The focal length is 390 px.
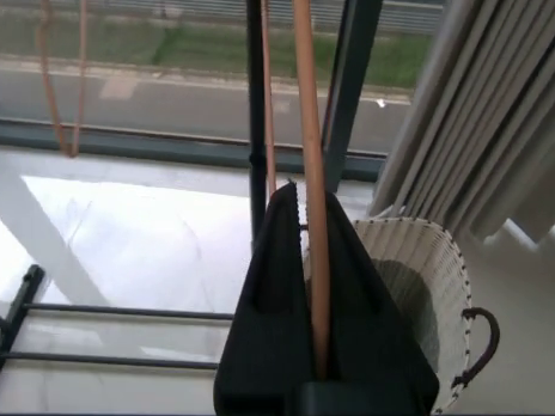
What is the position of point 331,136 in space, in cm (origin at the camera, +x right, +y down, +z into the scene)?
(18.0, -23.7, 129.2)

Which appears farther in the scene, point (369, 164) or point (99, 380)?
point (369, 164)

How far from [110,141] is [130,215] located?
344 millimetres

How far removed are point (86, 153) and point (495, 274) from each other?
159.7 cm

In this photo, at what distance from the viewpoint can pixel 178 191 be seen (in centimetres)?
145.2

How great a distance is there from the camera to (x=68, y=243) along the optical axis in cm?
129.0

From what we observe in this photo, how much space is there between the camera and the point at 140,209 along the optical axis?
4.568ft

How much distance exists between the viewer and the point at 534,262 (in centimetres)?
138.4

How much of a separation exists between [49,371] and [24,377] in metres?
0.065

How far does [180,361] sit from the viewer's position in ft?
3.534

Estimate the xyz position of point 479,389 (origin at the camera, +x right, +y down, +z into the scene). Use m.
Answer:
(0.576, 0.519, 1.114)

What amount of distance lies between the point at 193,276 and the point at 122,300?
225 millimetres

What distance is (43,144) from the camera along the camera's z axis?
4.942 feet

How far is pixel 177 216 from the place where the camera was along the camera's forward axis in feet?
4.541

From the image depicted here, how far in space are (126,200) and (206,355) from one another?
2.142 ft

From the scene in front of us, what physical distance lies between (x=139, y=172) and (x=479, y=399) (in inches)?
53.39

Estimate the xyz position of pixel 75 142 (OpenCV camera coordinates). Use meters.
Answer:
(-0.791, -0.256, 1.491)

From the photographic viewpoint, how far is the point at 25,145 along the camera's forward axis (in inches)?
59.70

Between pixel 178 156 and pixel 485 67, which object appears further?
pixel 178 156

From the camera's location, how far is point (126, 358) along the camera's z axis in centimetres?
108.2
